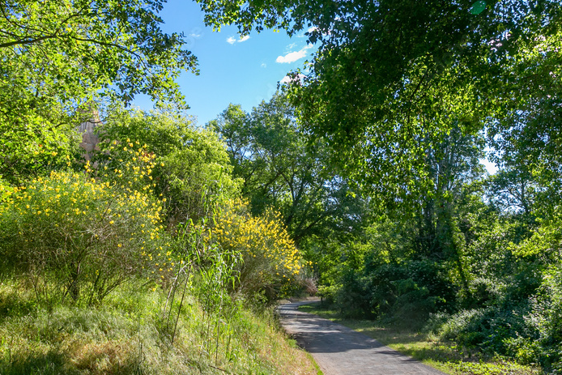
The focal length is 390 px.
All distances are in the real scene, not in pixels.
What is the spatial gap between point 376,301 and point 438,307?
668cm

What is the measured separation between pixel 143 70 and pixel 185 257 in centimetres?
320

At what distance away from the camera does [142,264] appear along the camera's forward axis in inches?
296

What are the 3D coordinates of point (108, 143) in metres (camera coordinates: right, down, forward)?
(-8.03, -2.02, 17.54)

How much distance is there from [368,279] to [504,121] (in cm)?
1962

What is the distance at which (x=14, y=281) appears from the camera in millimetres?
6847

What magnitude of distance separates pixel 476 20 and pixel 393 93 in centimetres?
150

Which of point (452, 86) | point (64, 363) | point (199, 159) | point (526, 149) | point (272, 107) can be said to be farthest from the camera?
point (272, 107)

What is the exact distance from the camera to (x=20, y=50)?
680cm

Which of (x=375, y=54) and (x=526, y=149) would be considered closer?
(x=375, y=54)

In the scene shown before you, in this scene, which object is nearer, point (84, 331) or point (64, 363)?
point (64, 363)

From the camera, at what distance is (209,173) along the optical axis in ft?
52.9

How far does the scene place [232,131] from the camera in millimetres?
29735

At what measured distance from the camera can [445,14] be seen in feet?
19.6

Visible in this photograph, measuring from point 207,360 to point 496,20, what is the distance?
656 cm

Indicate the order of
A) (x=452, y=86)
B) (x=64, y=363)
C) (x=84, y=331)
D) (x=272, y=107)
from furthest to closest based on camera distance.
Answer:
(x=272, y=107) > (x=452, y=86) > (x=84, y=331) > (x=64, y=363)

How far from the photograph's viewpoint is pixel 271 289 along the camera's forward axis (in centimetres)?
1745

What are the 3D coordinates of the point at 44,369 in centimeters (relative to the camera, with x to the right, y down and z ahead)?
(-273, 211, 428)

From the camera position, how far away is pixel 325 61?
5877 mm

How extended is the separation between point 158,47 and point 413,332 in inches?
736

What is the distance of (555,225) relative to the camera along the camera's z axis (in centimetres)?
1031

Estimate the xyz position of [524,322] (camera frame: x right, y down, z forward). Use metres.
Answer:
(7.44, 4.18, 12.77)

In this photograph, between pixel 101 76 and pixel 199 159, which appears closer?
pixel 101 76
